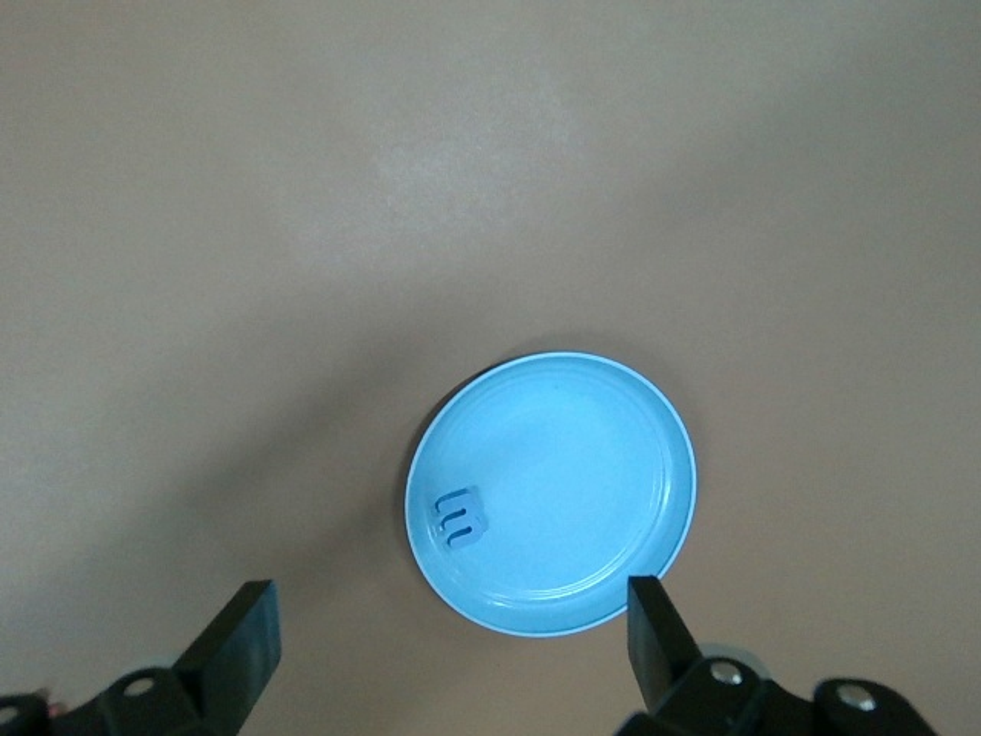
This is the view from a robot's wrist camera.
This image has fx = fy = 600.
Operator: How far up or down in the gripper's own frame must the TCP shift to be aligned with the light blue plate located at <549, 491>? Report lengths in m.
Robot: 0.052 m down
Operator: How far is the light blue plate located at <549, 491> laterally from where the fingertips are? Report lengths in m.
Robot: 0.052 m right
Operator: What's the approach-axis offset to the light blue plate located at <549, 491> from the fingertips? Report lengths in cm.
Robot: 24.2 cm
